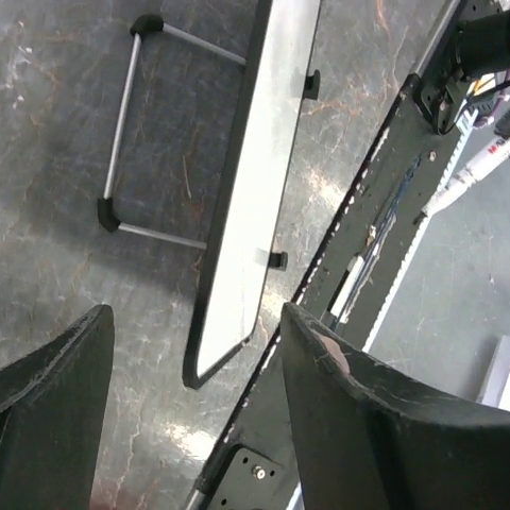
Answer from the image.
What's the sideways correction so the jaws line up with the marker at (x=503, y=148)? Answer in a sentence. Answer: The arm's lateral step to align the jaws with the marker at (x=503, y=148) is 0.144 meters to the right.
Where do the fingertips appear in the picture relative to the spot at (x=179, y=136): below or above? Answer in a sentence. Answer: The fingertips appear below the spot at (x=179, y=136) in the picture.
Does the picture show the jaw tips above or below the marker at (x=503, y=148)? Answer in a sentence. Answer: The jaw tips appear below the marker at (x=503, y=148) in the picture.
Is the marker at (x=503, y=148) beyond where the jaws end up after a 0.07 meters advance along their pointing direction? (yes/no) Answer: Yes
